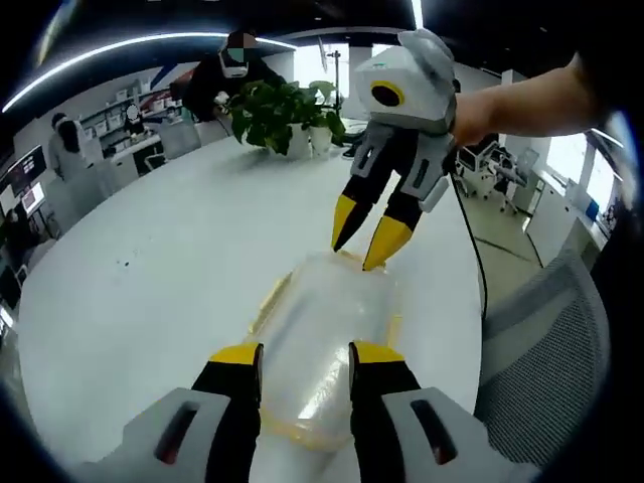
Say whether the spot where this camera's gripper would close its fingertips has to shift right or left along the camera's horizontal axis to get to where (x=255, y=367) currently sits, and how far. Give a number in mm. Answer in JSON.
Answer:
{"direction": "left", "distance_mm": 25}

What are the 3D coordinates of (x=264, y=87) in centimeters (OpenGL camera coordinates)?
(-15.9, 48.3, -51.5)

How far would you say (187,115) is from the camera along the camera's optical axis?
290.2 centimetres

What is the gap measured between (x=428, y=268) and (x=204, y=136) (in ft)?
4.80

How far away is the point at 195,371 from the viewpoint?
0.573ft

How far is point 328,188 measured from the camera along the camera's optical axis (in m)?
0.49

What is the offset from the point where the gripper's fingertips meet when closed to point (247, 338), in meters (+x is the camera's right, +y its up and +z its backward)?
(-0.073, -0.054, -0.086)

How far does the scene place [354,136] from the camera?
805mm

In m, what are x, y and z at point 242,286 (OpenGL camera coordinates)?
(-0.099, -0.057, -0.273)

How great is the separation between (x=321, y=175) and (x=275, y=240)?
0.29 metres

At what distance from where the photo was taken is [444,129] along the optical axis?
4.98 inches

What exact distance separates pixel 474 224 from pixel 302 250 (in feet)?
7.48

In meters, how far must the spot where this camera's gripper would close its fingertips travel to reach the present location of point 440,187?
0.14

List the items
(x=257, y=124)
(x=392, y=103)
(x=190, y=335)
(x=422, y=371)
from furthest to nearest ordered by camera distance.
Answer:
(x=257, y=124), (x=190, y=335), (x=422, y=371), (x=392, y=103)

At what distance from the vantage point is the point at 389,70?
0.10 metres

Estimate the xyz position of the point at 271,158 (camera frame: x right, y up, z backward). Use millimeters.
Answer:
(-153, 293, -684)

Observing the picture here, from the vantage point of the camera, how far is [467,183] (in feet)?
8.27

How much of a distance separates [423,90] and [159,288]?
1.280 feet

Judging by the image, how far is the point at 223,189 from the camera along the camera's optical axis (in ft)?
1.65

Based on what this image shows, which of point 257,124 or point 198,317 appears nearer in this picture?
point 198,317

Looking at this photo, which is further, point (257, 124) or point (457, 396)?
point (257, 124)

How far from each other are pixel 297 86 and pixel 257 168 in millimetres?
291

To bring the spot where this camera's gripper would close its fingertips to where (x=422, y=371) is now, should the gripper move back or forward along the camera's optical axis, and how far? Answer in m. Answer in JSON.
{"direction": "forward", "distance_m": 0.057}

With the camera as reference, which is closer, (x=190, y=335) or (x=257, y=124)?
(x=190, y=335)

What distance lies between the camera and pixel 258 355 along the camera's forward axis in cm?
9.1

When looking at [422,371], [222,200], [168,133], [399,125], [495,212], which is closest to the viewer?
[399,125]

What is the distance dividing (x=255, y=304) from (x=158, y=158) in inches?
113.14
